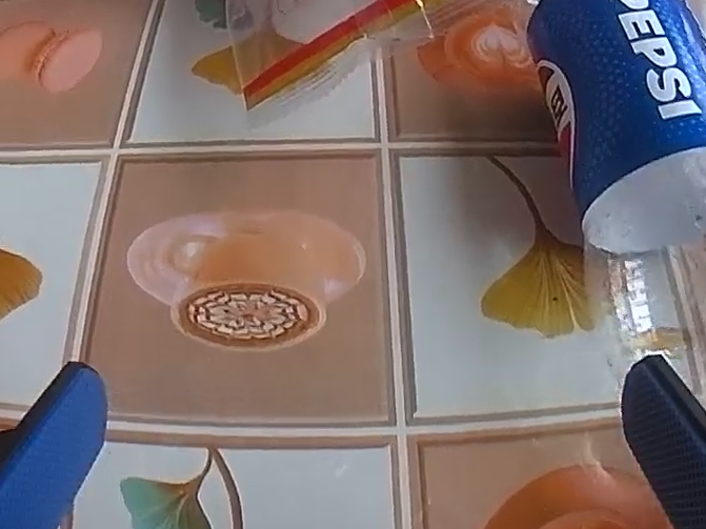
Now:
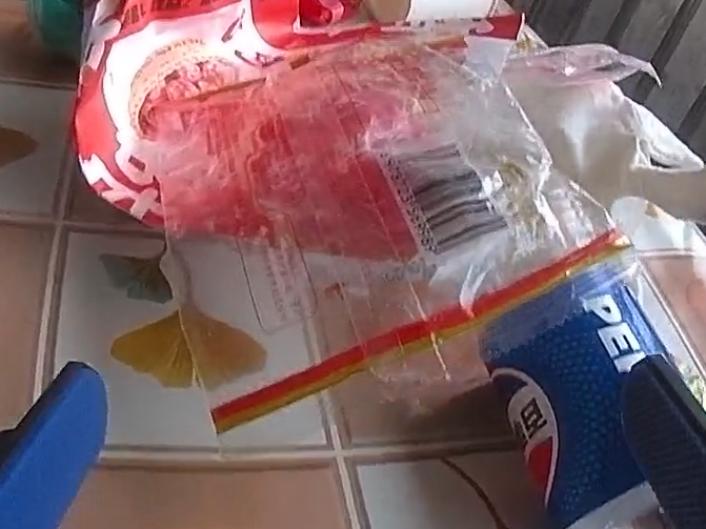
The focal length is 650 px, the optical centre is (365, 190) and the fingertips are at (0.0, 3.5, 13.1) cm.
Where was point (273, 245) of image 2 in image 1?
out of view
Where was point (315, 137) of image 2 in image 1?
out of view
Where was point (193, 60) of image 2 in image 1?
out of view
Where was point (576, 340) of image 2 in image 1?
[596, 24]
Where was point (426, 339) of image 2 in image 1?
[412, 3]
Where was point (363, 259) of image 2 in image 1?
out of view
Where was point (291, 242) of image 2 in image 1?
out of view
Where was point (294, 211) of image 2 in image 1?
out of view
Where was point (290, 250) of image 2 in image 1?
out of view
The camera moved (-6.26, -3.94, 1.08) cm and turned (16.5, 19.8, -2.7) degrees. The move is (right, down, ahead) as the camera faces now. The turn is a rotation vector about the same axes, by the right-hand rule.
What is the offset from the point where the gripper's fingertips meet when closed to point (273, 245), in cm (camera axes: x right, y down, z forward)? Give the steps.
Match in image 1: out of view, so can't triangulate
Estimated depth: about 18.6 cm
Right of the camera = (x - centre x) * depth / focal length = (273 - 365) * 18.6 / 650 = -2.6 cm
Down from the camera = (y - centre y) * depth / focal length = (245 - 190) * 18.6 / 650 = 1.6 cm
From the fingertips = (right, down, depth) - fingertips = (-2.6, 1.6, 18.6) - (0.0, 3.5, 13.1) = (-2.6, -1.9, 5.5) cm
Between the fingers? no
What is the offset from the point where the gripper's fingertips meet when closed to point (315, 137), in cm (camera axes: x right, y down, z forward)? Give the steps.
Match in image 1: out of view, so can't triangulate
Estimated depth: about 21.0 cm
Right of the camera = (x - centre x) * depth / focal length = (315 - 365) * 21.0 / 650 = -1.6 cm
Down from the camera = (y - centre y) * depth / focal length = (137 - 190) * 21.0 / 650 = -1.7 cm
From the fingertips = (right, down, depth) - fingertips = (-1.6, -1.7, 21.0) - (0.0, 3.5, 13.1) = (-1.6, -5.2, 7.9) cm
Between the fingers? no
